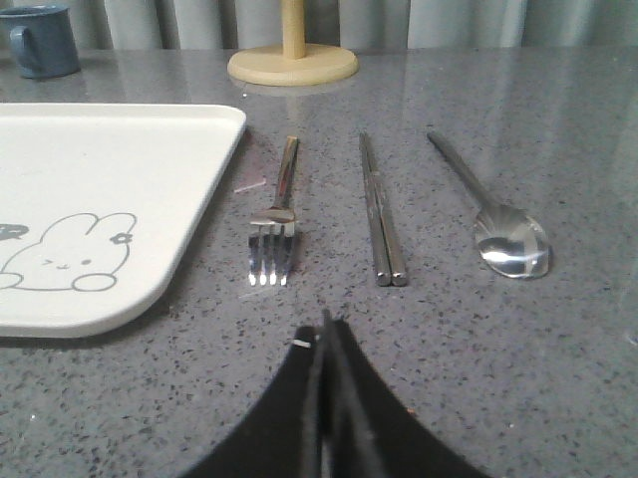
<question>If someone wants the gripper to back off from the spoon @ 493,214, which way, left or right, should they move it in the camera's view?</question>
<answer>Left</answer>
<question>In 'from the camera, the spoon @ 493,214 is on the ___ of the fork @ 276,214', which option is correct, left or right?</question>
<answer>Right</answer>
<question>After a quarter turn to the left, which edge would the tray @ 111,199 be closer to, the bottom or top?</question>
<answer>Bottom</answer>
